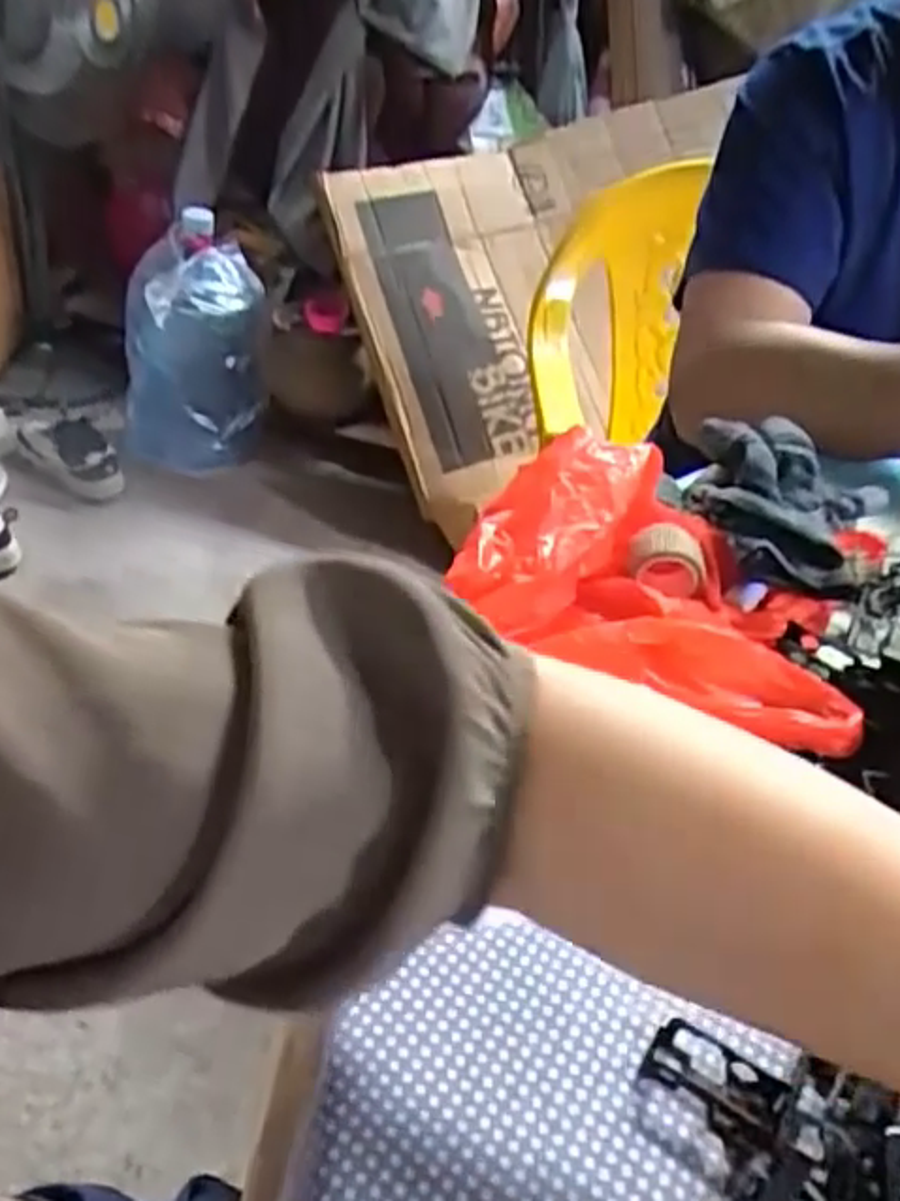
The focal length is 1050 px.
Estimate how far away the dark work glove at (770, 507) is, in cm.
55.4
